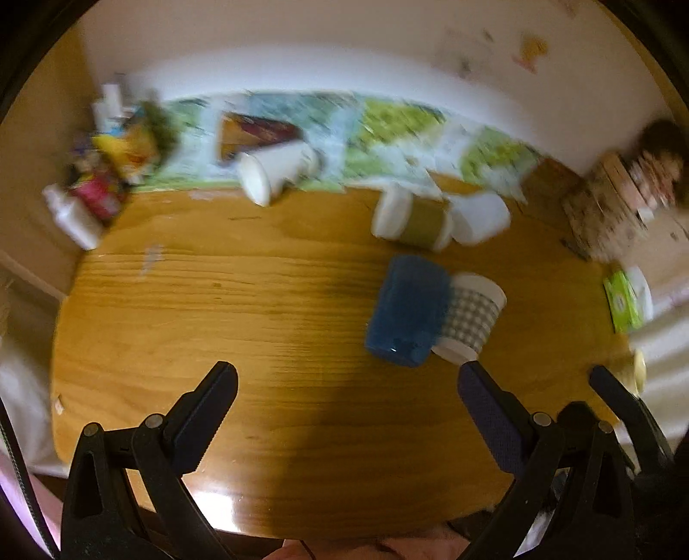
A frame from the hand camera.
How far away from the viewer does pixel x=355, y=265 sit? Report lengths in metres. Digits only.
0.311

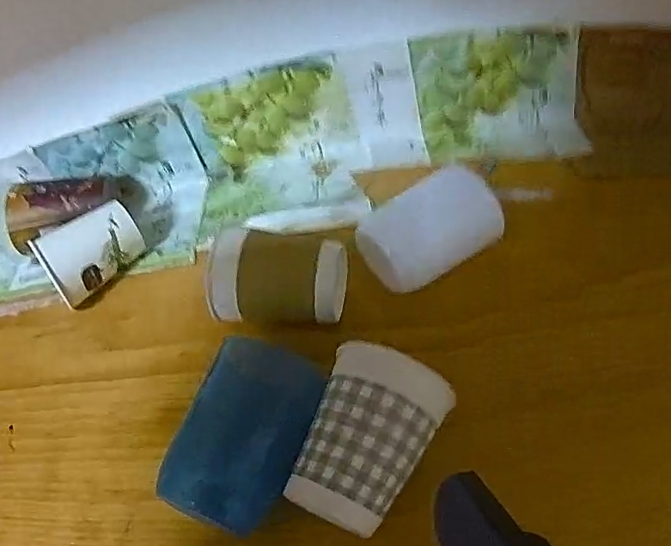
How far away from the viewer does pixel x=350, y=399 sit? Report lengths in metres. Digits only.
0.256

